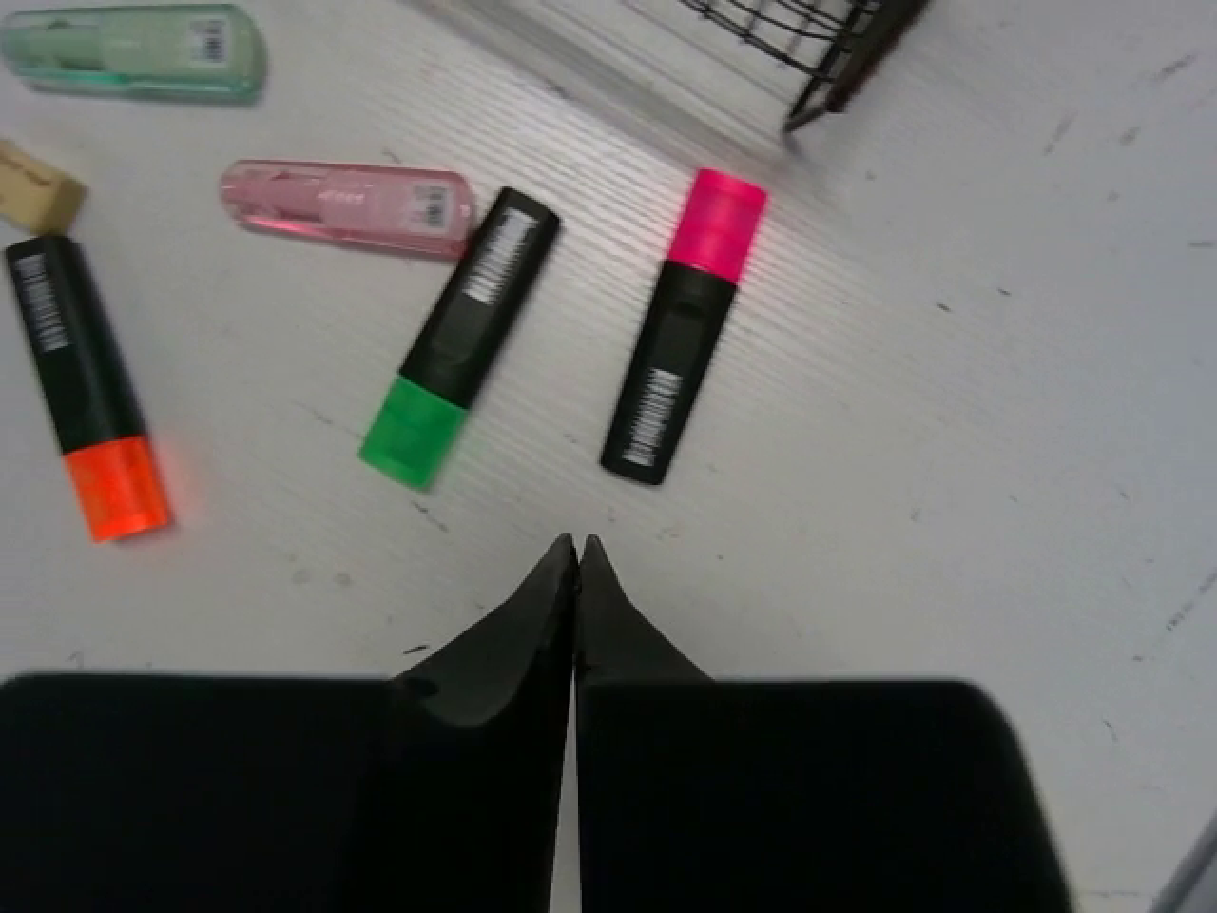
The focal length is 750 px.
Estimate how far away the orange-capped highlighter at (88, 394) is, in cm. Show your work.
Physical size ~ 10.4 cm
Edges: (40, 239), (132, 532)
Apparent size = sqrt((132 - 40)**2 + (532 - 239)**2) = 307 px
Distance = focal length * physical size / apparent size = 750 * 10.4 / 307 = 25.4 cm
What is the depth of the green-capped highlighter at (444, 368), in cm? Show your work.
Physical size ~ 10.4 cm
Edges: (391, 475), (530, 198)
Apparent size = sqrt((530 - 391)**2 + (475 - 198)**2) = 310 px
Distance = focal length * physical size / apparent size = 750 * 10.4 / 310 = 25.2 cm
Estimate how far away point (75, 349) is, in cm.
25.0
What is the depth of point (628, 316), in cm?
26.1
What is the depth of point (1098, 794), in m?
0.276
